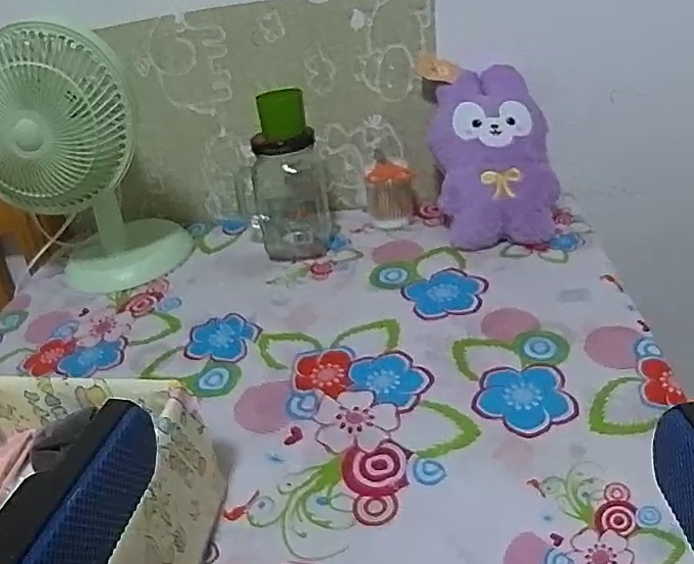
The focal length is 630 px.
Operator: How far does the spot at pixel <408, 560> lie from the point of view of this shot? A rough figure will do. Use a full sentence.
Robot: Seen from the camera, the spot at pixel <408, 560> lies at a depth of 0.35 meters.
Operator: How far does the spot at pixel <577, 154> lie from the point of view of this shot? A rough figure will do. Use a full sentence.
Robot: Seen from the camera, the spot at pixel <577, 154> lies at a depth of 0.77 meters.
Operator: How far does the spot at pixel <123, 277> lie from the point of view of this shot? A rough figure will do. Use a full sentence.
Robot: Seen from the camera, the spot at pixel <123, 277> lies at a depth of 0.71 meters.
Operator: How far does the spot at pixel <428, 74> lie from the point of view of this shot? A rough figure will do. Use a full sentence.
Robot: Seen from the camera, the spot at pixel <428, 74> lies at a depth of 0.72 meters.
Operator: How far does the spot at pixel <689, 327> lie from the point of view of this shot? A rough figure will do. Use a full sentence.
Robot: Seen from the camera, the spot at pixel <689, 327> lies at a depth of 0.89 meters.
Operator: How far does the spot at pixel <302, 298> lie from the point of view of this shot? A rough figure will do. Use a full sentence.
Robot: Seen from the camera, the spot at pixel <302, 298> lies at a depth of 0.64 meters.
